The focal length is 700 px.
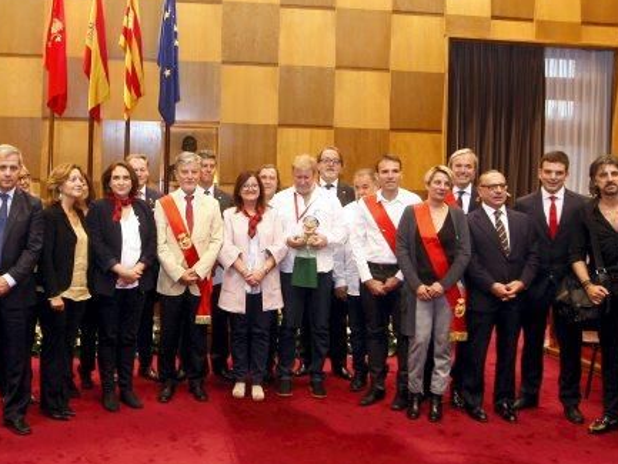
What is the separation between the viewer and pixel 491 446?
12.2 ft

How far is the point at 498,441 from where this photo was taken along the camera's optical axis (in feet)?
12.5

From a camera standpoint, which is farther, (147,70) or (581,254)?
(147,70)

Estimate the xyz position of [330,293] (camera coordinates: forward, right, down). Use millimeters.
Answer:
(4455, 122, 381)

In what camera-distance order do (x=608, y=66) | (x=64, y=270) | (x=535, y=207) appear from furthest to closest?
(x=608, y=66) > (x=535, y=207) > (x=64, y=270)

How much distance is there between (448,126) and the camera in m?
8.46

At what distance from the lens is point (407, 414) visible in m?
4.11

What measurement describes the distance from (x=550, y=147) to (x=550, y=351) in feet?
11.8

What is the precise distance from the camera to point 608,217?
4004 millimetres

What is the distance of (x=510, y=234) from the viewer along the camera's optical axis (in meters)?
4.16

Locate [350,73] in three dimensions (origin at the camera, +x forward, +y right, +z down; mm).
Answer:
(8013, 453, -1803)

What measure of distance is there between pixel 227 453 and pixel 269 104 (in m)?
5.07

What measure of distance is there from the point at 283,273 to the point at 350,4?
15.0 ft

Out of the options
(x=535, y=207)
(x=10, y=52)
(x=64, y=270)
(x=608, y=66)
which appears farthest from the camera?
(x=608, y=66)

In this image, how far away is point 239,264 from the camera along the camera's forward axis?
414 centimetres

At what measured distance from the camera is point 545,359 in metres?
5.93

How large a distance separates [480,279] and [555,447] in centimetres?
92

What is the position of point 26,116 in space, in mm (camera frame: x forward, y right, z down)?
(7202, -3055, -1251)

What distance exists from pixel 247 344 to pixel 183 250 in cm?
72

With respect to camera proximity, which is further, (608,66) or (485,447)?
(608,66)

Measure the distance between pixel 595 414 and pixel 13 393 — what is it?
3.32m

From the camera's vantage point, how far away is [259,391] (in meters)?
4.24
